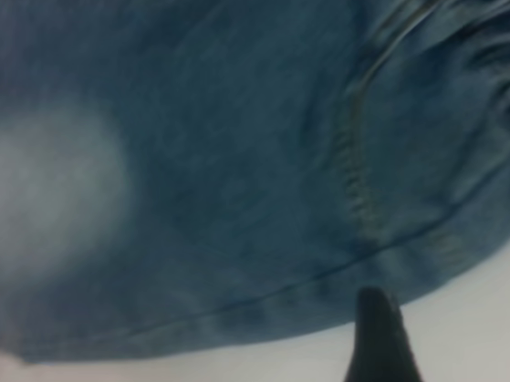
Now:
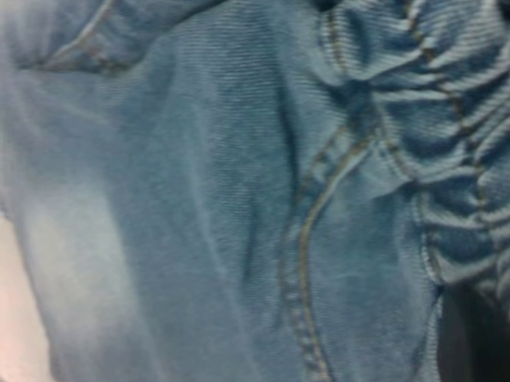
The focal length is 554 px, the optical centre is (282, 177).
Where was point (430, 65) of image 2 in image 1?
out of view
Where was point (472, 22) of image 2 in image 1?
out of view
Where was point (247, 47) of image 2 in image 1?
out of view
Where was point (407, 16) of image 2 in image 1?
out of view
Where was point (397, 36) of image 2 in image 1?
out of view
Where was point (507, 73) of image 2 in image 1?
out of view
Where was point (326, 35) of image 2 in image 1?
out of view
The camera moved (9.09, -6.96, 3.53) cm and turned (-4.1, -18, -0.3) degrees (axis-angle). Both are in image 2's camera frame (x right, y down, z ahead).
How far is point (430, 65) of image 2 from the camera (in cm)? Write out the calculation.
Match in image 1: out of view, so can't triangulate
Estimated depth ~ 12.7 cm
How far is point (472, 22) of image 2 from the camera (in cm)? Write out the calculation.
Match in image 1: out of view, so can't triangulate
Estimated depth ~ 11.9 cm
